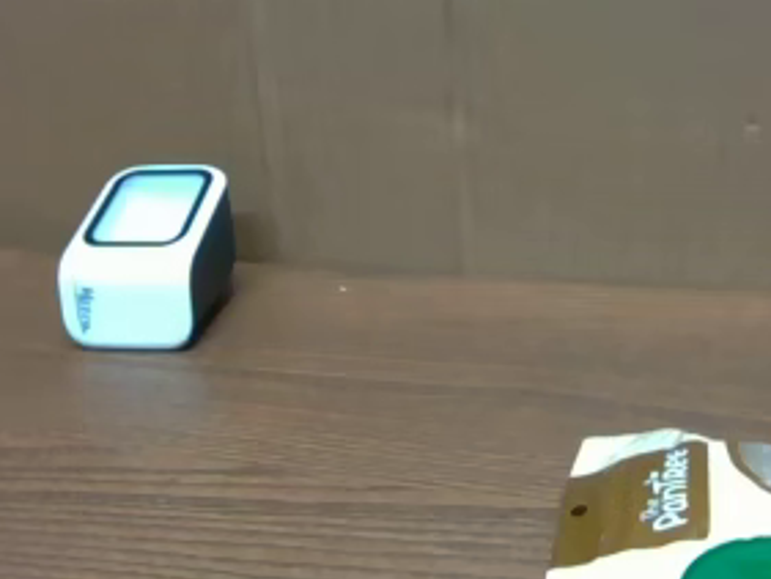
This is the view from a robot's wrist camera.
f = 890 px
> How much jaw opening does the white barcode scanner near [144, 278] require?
I'd put it at 0.113 m.
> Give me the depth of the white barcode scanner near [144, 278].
Approximately 0.551 m.
